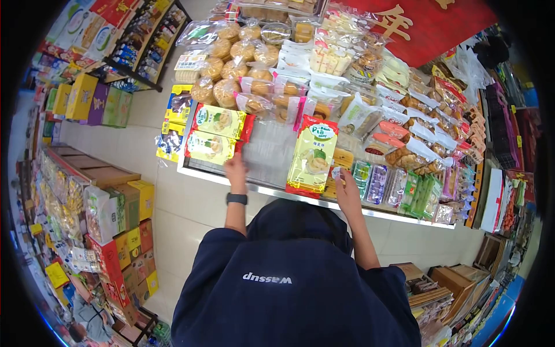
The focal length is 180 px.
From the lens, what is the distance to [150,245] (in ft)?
4.809

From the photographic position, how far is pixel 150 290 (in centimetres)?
128.8

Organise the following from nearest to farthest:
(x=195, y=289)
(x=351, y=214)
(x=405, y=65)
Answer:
(x=195, y=289) < (x=351, y=214) < (x=405, y=65)

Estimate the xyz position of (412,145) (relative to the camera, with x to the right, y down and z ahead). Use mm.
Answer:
(516, -122, 512)

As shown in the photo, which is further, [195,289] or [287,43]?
[287,43]

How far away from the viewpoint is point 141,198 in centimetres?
129.3

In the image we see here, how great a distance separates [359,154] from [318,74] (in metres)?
0.386

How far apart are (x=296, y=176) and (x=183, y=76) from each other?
647 mm

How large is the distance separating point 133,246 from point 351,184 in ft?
5.868

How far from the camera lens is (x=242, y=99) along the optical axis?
0.521 meters

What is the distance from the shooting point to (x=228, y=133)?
2.079 ft

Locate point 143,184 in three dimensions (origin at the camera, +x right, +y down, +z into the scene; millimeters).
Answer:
(-1272, 64, 1363)

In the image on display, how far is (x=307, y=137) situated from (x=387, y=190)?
0.466m

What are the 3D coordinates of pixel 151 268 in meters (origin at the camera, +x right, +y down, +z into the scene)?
(-1.387, 1.014, 1.435)

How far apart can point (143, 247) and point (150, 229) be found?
8.35 inches

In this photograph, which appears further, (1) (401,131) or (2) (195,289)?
(1) (401,131)

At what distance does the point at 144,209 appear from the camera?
4.435 ft

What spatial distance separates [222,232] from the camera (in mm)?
443

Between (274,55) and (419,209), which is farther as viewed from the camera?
(419,209)

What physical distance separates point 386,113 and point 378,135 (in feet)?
0.306

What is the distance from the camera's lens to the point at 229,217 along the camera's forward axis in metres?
0.453

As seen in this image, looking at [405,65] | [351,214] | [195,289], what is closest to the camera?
[195,289]

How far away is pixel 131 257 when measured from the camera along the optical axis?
1.106 meters
